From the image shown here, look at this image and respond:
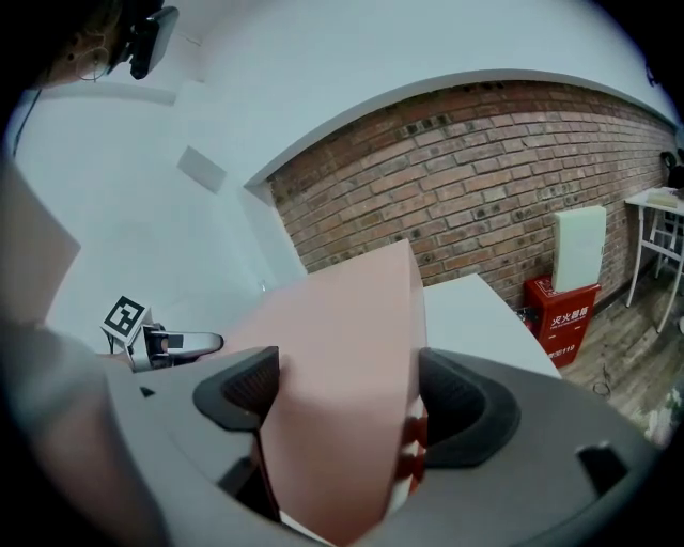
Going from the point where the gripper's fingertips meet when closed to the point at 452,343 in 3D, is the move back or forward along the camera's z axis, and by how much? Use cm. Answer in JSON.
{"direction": "forward", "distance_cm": 17.4}

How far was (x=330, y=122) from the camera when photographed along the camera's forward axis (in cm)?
46.6

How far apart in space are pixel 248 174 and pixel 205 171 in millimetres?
212

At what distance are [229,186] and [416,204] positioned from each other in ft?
2.75

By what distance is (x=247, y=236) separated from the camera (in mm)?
659

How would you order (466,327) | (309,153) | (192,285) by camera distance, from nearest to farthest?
(466,327) < (192,285) < (309,153)

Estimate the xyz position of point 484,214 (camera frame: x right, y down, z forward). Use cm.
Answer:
(58.9, -24.5, 52.7)

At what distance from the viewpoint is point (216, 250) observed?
612mm

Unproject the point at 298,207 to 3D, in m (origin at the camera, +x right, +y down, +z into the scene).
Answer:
(-0.228, -0.329, 0.767)

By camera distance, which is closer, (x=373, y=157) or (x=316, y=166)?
(x=373, y=157)

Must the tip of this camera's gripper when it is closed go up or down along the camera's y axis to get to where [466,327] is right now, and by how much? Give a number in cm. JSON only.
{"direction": "down", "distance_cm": 6.8}

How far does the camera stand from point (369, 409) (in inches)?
2.08

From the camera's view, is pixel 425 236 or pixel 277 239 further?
pixel 277 239

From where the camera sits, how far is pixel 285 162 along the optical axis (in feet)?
2.07

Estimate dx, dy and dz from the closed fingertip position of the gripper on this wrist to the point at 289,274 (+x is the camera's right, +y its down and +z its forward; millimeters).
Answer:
(-269, -47, 683)

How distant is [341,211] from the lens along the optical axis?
712 millimetres

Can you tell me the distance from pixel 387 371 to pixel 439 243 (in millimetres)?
713

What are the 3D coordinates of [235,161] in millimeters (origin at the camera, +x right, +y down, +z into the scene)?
(-517, -531, 596)

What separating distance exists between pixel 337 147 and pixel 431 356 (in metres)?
0.81

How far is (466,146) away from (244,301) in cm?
116.9

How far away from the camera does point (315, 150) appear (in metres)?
0.64

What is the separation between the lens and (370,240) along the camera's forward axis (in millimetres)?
722

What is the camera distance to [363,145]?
0.58m

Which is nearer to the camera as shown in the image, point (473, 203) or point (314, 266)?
point (473, 203)

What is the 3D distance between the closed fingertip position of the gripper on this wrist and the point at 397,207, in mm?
665

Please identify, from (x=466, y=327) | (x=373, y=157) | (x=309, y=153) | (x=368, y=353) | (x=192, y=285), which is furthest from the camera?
(x=309, y=153)

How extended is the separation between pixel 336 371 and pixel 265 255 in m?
0.72
